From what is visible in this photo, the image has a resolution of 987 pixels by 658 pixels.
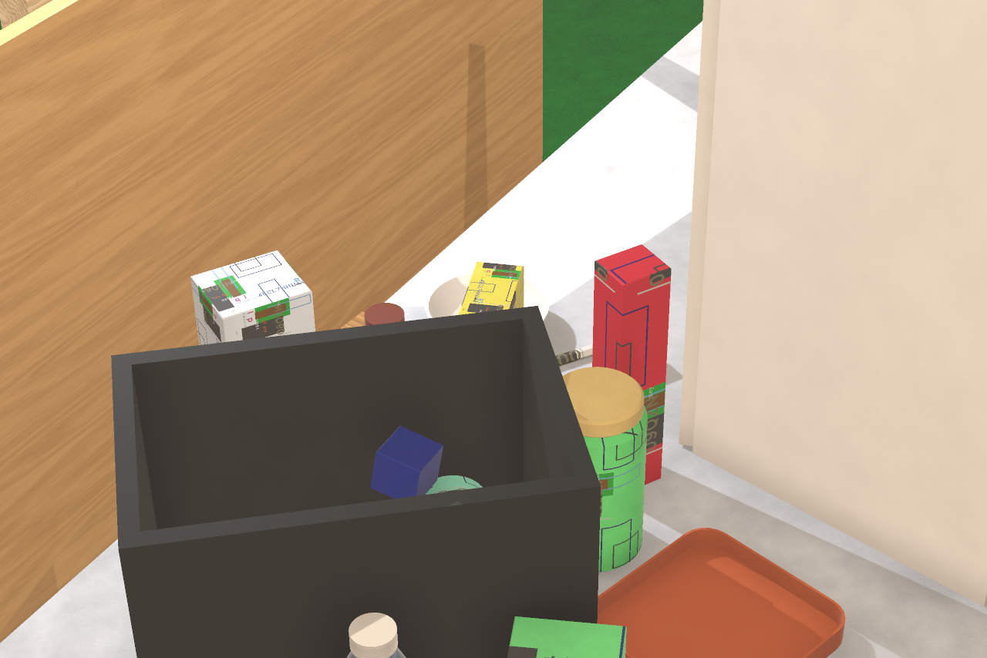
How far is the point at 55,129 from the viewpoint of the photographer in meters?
1.761

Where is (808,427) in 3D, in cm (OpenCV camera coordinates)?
(24.0, 7.5, 147.4)

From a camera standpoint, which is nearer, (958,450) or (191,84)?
(958,450)

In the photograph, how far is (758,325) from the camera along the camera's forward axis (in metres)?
1.461

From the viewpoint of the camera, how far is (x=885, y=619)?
142.4 centimetres

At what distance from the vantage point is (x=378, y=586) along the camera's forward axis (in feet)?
4.034

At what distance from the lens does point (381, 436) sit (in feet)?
4.590

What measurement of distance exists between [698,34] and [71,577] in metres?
0.907

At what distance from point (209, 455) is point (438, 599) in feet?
0.759

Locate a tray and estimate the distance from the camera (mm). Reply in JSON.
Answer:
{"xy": [719, 605], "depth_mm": 1434}

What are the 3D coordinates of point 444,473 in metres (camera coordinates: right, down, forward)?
(-0.036, 0.107, 1.430)

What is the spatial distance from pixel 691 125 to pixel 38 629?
2.978ft

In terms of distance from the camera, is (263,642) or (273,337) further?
(273,337)

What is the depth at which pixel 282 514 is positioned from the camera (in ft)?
3.925

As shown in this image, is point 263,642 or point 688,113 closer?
point 263,642

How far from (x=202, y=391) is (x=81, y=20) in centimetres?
54.1

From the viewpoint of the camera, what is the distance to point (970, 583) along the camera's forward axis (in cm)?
143.2

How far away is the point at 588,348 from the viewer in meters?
1.683
